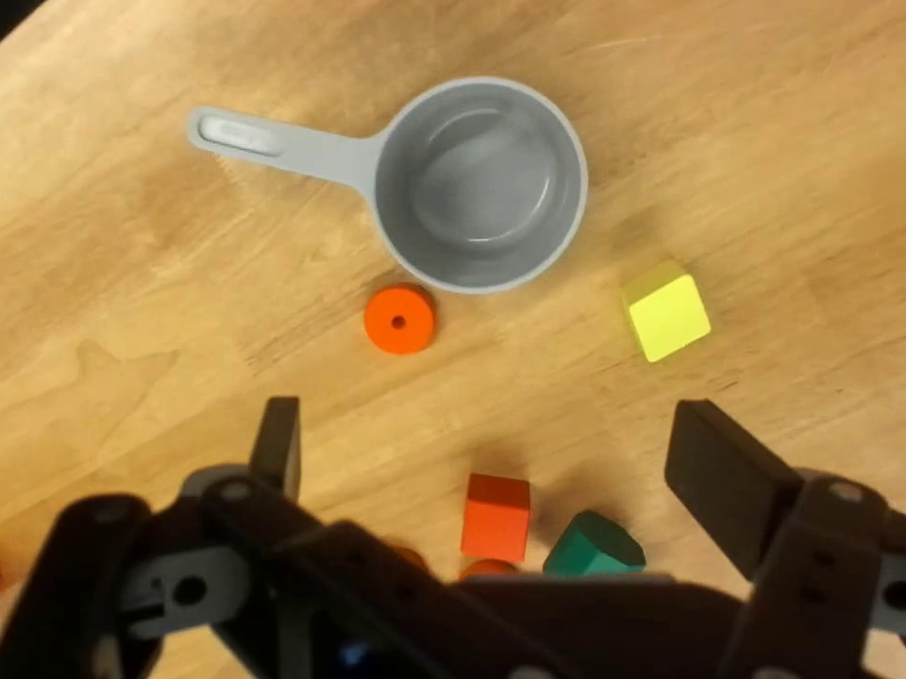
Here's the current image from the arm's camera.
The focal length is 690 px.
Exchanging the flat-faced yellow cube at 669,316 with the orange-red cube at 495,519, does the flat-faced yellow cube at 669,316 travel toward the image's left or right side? Left.
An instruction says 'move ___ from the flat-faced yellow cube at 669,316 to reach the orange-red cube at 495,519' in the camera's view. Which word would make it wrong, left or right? Right.
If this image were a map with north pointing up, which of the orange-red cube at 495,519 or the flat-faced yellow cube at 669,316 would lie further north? The flat-faced yellow cube.
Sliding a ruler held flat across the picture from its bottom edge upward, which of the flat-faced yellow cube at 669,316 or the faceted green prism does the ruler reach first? The faceted green prism.
